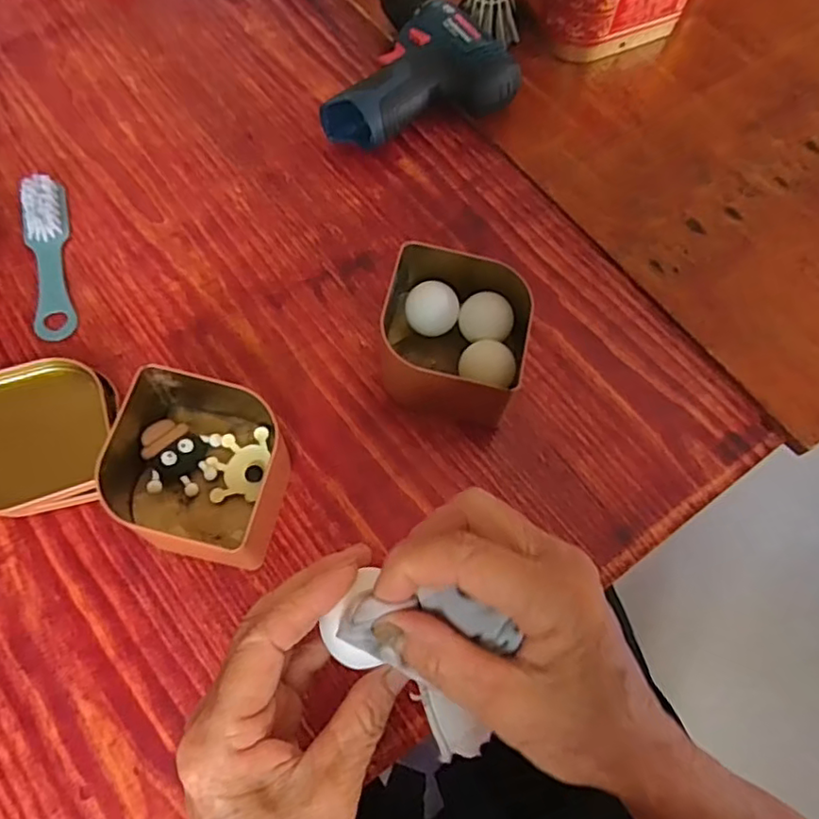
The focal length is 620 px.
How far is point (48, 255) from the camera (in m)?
0.467
